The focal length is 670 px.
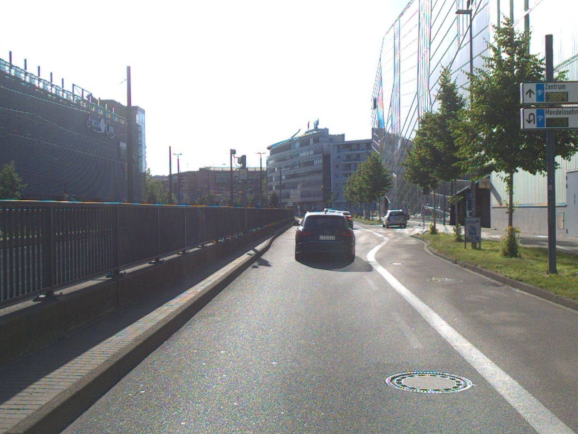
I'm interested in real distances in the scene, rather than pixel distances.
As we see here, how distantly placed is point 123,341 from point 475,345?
3.90 metres

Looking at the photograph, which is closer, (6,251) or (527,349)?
(6,251)

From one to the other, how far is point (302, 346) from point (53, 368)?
2.72 meters

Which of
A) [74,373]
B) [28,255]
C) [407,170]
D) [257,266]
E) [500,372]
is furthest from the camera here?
[407,170]

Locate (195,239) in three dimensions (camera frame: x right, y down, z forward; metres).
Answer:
(-2.18, 0.50, 15.97)

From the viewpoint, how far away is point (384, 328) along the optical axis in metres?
8.73

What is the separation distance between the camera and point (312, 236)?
19509 millimetres

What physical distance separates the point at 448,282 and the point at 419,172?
24.3 metres

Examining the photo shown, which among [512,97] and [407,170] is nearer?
[512,97]

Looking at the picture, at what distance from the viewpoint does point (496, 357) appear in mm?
6954

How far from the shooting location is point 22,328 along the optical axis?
20.6 ft

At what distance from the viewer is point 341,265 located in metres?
18.6

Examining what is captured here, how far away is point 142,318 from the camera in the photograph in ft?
28.2

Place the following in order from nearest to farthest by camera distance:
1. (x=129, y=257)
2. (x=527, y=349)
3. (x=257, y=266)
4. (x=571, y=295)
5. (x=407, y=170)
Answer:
1. (x=527, y=349)
2. (x=129, y=257)
3. (x=571, y=295)
4. (x=257, y=266)
5. (x=407, y=170)

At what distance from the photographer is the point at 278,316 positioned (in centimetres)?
973

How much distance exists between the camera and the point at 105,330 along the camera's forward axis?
769cm

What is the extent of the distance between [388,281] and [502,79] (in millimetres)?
8137

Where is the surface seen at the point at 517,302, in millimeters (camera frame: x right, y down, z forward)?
(3870, 1382, 11182)

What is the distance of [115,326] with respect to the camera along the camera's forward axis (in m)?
8.06

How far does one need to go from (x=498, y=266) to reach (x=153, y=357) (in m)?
12.0

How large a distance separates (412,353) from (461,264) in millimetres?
12583

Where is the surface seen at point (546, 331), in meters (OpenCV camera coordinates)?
(3.28, 1.40, 8.41)

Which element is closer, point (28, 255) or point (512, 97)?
point (28, 255)
